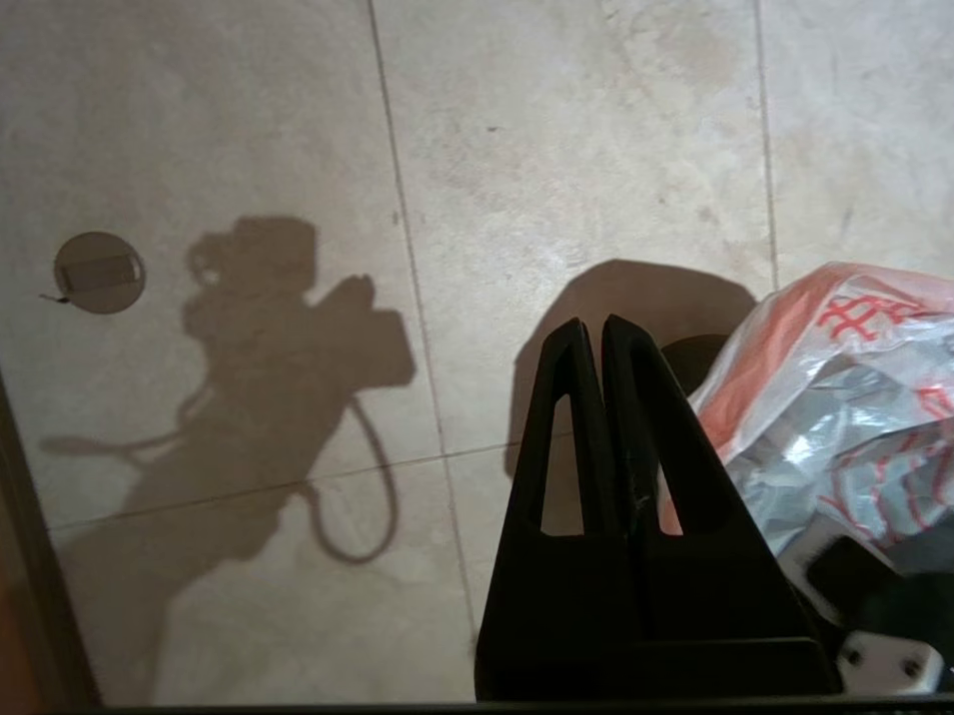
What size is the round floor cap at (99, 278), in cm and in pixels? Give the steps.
Physical span: about 6.0 cm
Endpoints: (99, 232), (99, 314)
Apparent span = 314 - 232 = 82 px
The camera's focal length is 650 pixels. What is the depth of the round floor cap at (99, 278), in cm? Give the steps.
Depth = focal length * physical span / apparent span = 650 * 6.0 / 82 = 47.6 cm
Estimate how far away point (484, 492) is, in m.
0.554
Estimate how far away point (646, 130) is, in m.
0.532
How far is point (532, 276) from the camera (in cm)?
53.3
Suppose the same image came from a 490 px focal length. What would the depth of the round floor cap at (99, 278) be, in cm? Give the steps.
Depth = focal length * physical span / apparent span = 490 * 6.0 / 82 = 35.9 cm
